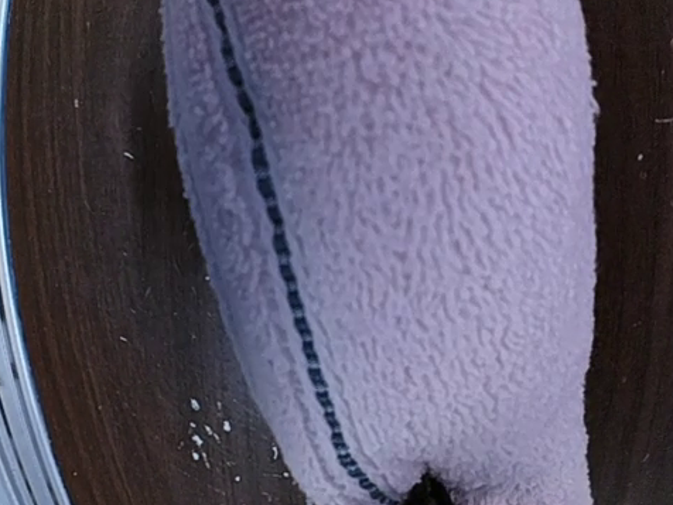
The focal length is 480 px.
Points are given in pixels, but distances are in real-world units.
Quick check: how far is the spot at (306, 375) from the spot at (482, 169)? about 3.4 cm
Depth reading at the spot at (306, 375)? about 6.1 cm
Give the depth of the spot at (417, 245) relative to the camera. about 5.5 cm
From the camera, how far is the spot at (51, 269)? about 16.8 cm
